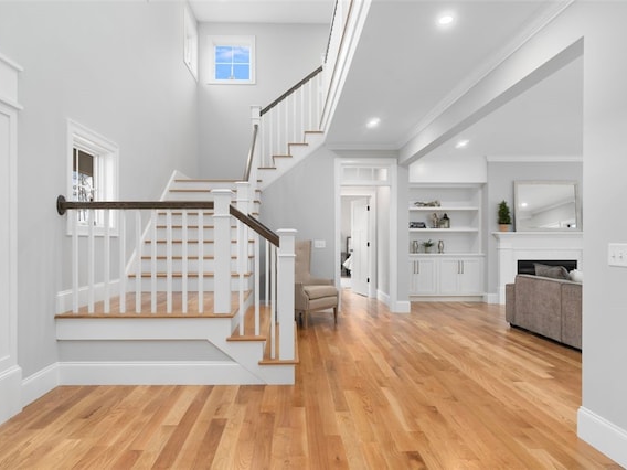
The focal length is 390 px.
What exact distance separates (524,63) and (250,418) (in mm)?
2982

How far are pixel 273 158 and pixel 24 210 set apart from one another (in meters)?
3.81

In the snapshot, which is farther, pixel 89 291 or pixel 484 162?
pixel 484 162

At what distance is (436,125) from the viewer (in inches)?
174

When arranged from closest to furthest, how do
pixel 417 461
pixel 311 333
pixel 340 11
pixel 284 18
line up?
1. pixel 417 461
2. pixel 340 11
3. pixel 311 333
4. pixel 284 18

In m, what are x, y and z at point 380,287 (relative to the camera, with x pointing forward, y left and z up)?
(7.14, -1.21, -0.96)

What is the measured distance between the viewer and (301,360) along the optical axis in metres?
3.56

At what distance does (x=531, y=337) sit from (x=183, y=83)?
5992 mm

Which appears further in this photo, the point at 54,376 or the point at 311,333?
the point at 311,333

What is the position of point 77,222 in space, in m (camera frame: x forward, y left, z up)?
(3.08, 1.91, 0.10)

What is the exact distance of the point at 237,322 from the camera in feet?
10.9

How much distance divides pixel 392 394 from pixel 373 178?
16.0 ft

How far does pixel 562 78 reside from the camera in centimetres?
378

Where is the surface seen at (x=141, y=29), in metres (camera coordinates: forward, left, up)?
(4.40, 1.97, 2.36)

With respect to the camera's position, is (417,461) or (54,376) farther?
(54,376)

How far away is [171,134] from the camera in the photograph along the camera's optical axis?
5524 mm

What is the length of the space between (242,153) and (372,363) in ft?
15.5

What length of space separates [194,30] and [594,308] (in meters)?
7.10

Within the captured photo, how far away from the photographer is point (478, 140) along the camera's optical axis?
607 centimetres

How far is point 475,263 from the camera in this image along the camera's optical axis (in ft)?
23.7

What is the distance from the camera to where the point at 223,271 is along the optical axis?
291cm

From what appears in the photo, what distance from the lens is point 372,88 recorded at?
370cm

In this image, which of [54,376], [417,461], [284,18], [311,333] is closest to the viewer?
[417,461]
